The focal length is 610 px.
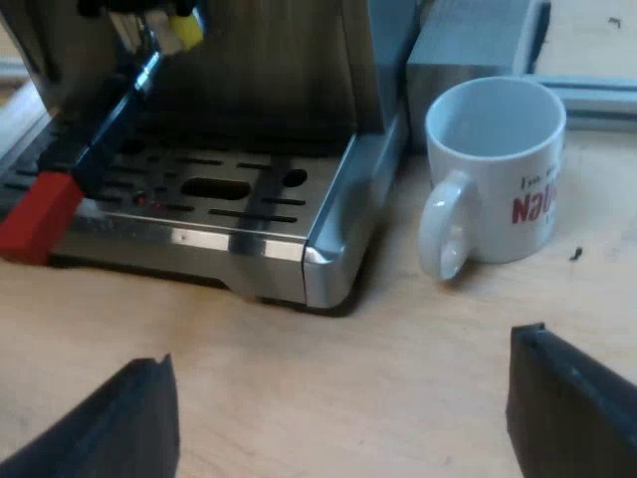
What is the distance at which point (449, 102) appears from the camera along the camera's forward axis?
15.52 inches

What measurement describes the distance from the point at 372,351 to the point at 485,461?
95mm

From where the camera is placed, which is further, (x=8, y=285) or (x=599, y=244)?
(x=8, y=285)

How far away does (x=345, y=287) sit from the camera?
15.48 inches

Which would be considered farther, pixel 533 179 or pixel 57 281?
pixel 57 281

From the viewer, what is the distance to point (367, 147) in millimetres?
437

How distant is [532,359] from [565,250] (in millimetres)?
337

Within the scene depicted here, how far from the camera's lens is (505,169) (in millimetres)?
348

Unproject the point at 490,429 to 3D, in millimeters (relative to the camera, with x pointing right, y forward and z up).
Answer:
(90, 339, -100)

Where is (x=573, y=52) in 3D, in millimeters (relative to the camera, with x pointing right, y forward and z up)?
(223, 556, 179)

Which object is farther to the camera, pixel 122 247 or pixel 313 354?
pixel 122 247

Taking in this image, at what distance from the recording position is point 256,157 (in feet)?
1.47

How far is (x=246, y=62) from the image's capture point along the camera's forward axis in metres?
0.44

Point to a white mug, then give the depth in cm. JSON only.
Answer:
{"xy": [498, 174], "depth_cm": 35.1}

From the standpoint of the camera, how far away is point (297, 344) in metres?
0.40

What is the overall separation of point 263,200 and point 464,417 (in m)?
0.19

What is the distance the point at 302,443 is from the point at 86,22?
0.35m

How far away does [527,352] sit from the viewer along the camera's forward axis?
100 millimetres
